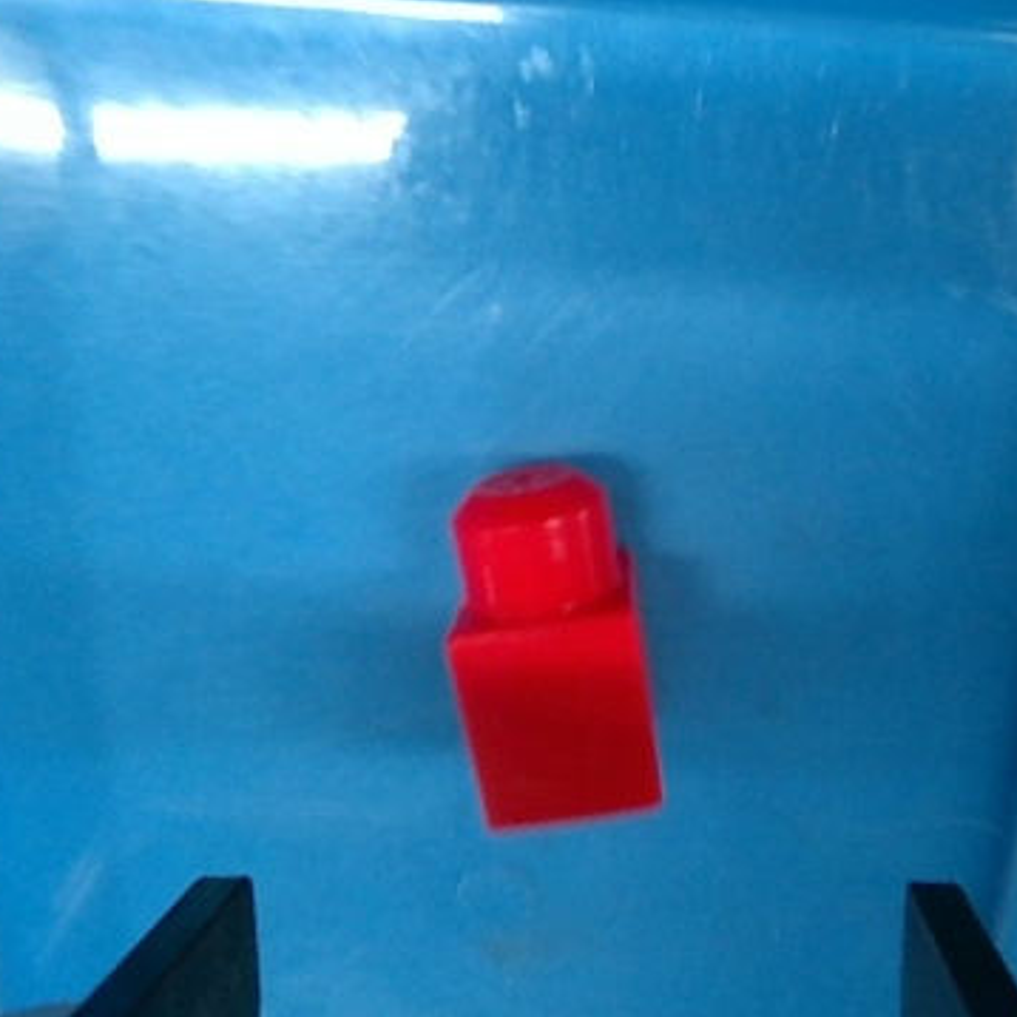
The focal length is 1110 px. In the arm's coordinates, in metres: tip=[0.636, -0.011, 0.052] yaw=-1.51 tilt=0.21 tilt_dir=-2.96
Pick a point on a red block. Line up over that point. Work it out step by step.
Red block: pixel (552, 705)
Where the gripper would land: (584, 832)
Gap right in the image ≈ -0.005 m
Gap up in the image ≈ 0.024 m
Image right, in the arm's axes = (cos(yaw), sin(yaw)) = (cos(-1.51), sin(-1.51)) = (0.061, -0.998)
Image up, in the arm's axes = (-sin(yaw), cos(yaw)) = (0.998, 0.061)
Move = gap right × image right + gap up × image up = -0.005 × (0.061, -0.998) + 0.024 × (0.998, 0.061) = (0.024, 0.006) m
New position = tip + move = (0.636, -0.011) + (0.024, 0.006) = (0.660, -0.005) m
Distance to move = √(0.024² + 0.006²) = 0.025 m
Already lined up (within 0.02 m)? 0.025 ≥ 0.02, so no
